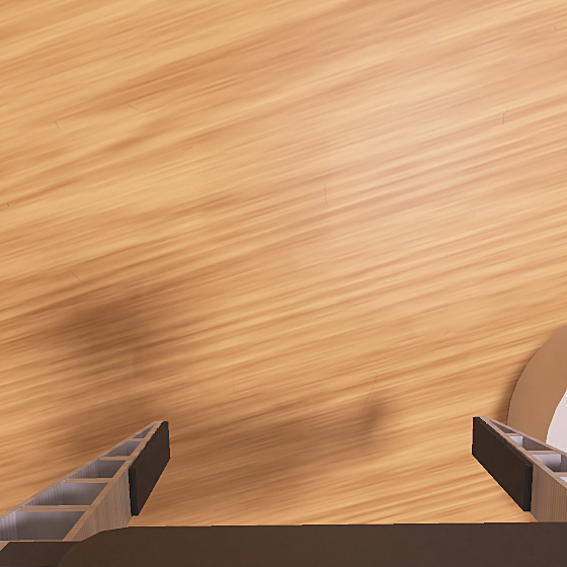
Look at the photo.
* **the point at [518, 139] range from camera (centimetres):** 14.8
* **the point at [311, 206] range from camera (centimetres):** 15.3
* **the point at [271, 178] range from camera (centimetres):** 15.1
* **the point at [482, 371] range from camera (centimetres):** 16.4
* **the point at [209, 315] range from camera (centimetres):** 16.0
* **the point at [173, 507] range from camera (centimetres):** 17.5
